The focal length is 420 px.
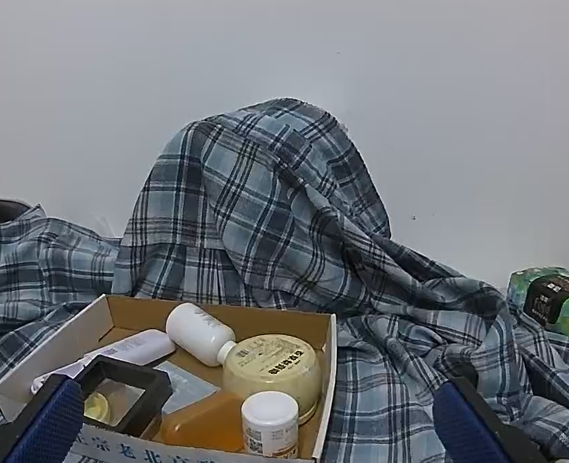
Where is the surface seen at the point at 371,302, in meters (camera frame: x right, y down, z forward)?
(0.087, 0.069, 0.406)

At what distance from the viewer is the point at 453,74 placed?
472mm

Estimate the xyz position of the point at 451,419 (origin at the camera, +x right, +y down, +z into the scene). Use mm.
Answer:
(44, 48, 95)

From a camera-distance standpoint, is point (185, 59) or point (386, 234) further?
point (185, 59)

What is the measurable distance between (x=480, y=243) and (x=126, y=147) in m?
0.513

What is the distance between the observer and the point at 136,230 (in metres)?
0.400

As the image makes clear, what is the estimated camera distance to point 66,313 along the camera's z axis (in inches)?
15.79

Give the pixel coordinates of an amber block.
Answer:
(206,426)

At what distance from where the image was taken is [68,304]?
406mm

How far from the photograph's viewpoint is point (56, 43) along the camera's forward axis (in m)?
0.540

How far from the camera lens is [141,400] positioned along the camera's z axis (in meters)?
0.259

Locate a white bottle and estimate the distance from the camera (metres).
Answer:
(200, 334), 0.351 metres

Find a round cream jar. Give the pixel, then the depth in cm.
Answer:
(275, 369), 27.8 cm

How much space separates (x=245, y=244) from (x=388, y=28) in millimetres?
326

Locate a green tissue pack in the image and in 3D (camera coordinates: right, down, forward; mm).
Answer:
[562,302], at (300, 70, 372)

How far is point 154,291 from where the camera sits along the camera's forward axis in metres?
0.419

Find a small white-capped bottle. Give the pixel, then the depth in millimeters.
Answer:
(269, 423), 212 millimeters

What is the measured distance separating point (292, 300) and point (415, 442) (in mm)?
196

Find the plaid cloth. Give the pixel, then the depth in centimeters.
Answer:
(393, 349), 35.2 centimeters

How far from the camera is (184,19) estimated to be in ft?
1.661

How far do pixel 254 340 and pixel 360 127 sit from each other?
0.314 m

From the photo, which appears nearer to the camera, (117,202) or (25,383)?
(25,383)

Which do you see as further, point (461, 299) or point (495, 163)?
point (495, 163)
